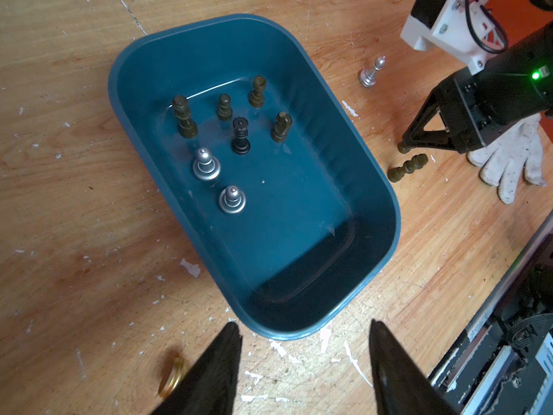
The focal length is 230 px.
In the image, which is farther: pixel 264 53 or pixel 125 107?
pixel 264 53

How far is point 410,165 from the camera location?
0.25 metres

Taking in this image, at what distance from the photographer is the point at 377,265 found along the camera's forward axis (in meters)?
0.19

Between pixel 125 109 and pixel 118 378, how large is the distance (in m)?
0.19

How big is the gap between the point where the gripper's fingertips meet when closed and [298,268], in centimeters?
14.1

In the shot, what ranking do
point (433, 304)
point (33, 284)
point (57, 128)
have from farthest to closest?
point (433, 304), point (57, 128), point (33, 284)

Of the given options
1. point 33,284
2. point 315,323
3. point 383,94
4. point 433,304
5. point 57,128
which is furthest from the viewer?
point 383,94

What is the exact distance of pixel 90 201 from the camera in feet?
0.71

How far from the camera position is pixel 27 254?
20.1cm

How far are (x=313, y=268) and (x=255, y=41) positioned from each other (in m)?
0.22

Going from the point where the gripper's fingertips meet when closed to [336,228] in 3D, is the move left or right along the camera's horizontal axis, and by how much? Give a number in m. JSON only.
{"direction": "right", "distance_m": 0.057}

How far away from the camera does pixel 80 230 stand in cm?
21.1

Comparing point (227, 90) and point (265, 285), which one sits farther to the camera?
point (227, 90)

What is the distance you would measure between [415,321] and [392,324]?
0.101ft

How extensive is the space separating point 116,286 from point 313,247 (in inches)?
6.86

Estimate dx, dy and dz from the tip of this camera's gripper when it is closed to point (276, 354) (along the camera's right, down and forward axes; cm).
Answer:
(-1.0, 7.9, 12.3)

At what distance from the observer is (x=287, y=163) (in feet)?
0.84

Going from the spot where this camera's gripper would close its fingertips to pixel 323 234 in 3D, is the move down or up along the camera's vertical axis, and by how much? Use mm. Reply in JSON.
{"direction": "up", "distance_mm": 21}

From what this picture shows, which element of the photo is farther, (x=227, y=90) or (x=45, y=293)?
(x=227, y=90)

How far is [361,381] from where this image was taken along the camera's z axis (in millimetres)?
228

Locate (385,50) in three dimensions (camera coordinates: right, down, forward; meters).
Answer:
(0.168, -0.226, 0.333)

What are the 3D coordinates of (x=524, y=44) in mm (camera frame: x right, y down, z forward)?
(199, -123, 161)

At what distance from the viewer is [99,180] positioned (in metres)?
0.22

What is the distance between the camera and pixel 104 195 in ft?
0.72

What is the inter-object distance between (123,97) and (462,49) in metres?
0.29

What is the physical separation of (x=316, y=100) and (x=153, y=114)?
0.16 metres

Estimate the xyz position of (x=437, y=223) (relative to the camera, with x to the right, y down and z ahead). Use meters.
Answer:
(0.214, 0.020, 0.288)
